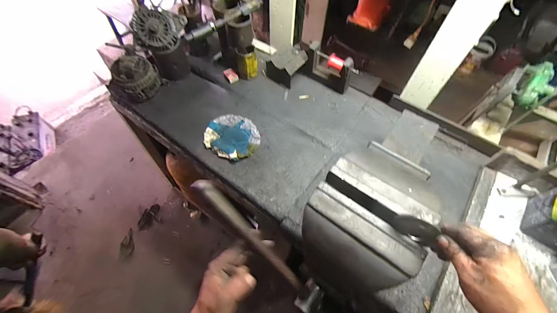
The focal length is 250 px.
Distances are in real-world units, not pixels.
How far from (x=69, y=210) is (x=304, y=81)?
5.144ft

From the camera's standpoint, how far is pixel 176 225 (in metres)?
1.520

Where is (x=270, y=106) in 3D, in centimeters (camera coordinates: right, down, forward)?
(-3.1, -18.4, 90.4)

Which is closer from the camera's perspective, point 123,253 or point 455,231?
point 455,231

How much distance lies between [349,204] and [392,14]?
104.4cm

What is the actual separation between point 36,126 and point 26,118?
0.082 metres

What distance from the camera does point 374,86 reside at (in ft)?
3.881

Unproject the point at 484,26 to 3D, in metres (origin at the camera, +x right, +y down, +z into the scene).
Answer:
(0.574, -0.363, 0.690)

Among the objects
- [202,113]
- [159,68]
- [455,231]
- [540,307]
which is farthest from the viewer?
[202,113]

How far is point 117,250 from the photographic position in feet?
4.892

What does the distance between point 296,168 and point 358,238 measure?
1.305 ft

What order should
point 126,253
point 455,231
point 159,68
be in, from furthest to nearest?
point 126,253, point 159,68, point 455,231

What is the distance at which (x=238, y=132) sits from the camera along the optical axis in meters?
0.846

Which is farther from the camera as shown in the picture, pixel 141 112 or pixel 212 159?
pixel 141 112

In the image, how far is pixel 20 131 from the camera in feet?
5.650

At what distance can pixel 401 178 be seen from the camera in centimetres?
47.8

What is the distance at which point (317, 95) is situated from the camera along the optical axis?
938mm

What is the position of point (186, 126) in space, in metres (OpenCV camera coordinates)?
(-0.418, -0.138, 1.122)

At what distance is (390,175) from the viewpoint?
477 millimetres

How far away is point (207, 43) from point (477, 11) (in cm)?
91.5

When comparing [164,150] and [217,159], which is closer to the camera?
[217,159]

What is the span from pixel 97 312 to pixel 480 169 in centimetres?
175.4

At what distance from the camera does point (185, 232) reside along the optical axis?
149.8 centimetres
